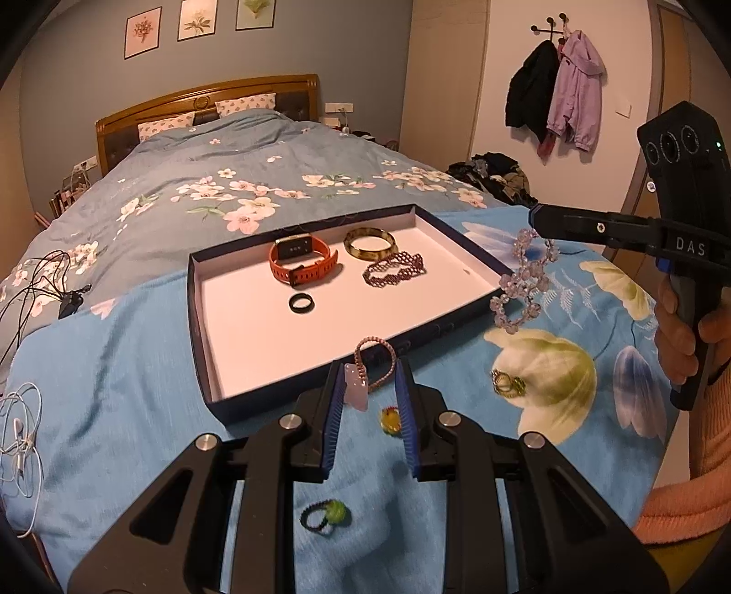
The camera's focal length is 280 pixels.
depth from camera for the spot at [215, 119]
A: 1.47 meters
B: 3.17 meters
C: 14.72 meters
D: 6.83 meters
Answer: A
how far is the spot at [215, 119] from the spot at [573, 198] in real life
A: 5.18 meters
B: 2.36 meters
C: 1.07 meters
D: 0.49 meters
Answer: B
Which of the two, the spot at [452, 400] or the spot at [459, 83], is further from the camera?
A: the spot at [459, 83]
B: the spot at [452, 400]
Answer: A
